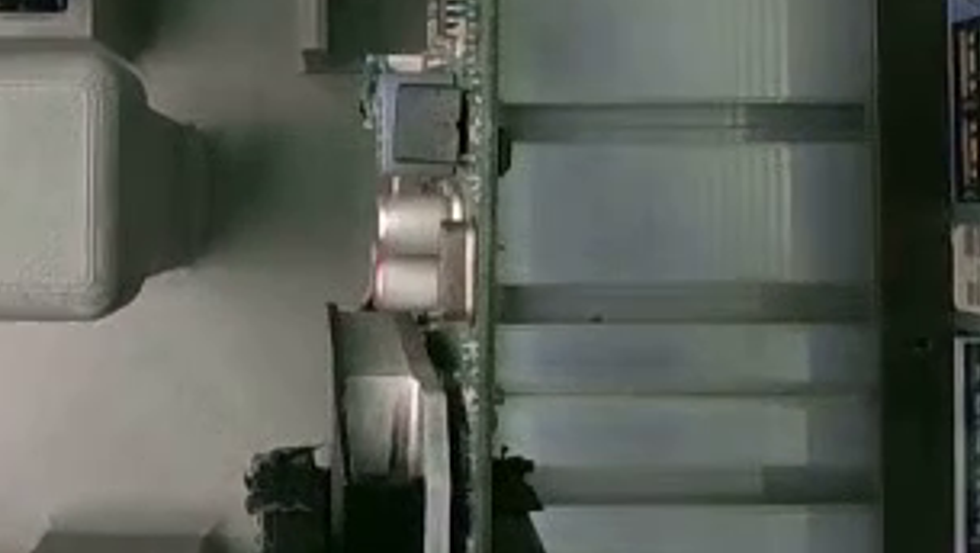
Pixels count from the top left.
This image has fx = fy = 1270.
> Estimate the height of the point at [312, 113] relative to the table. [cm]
0.0 centimeters
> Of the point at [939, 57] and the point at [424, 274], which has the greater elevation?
The point at [424, 274]
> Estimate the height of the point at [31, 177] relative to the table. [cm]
14.3 centimeters
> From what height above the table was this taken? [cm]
27.7 centimeters
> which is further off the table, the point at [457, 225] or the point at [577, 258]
The point at [457, 225]
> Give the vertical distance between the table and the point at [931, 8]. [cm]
1.7 centimeters
